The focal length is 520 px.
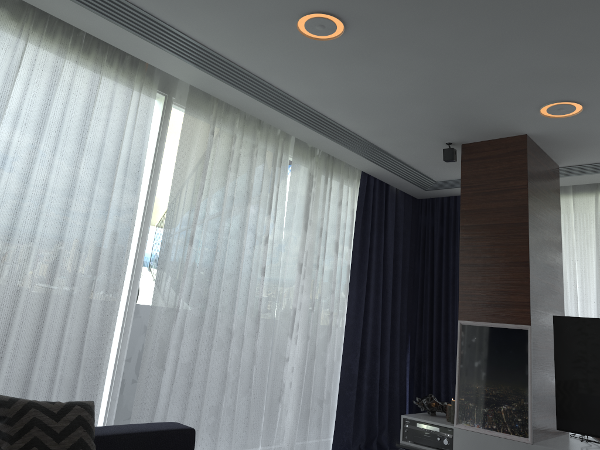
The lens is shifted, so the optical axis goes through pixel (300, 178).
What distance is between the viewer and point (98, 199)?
10.1ft

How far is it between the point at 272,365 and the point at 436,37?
2.65 meters

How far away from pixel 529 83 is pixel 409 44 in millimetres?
824

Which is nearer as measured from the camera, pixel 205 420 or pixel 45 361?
pixel 45 361

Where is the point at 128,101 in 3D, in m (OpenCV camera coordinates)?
(-1.07, -0.48, 3.23)

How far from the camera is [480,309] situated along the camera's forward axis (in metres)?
3.63

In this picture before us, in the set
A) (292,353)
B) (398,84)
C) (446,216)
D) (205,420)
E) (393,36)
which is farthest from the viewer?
(446,216)

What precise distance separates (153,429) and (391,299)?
10.7ft

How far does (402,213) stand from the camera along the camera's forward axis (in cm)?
552

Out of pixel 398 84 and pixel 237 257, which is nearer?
pixel 398 84

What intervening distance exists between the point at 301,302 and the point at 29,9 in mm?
2807

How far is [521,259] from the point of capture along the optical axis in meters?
3.54

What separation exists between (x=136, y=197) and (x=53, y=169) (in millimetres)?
526

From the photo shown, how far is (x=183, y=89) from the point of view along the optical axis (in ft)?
12.4

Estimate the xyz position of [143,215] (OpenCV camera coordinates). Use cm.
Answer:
(-102, 24, 337)

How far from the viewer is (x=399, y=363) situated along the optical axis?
16.8ft

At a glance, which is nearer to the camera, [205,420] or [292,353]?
[205,420]

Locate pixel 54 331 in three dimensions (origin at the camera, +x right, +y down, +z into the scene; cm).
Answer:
(-133, 83, 281)

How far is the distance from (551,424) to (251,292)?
2244mm

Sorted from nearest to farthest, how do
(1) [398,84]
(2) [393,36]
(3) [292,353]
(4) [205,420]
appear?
1. (2) [393,36]
2. (1) [398,84]
3. (4) [205,420]
4. (3) [292,353]

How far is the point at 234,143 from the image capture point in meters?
3.82

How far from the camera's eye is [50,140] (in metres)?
2.90

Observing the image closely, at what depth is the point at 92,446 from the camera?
2097 millimetres
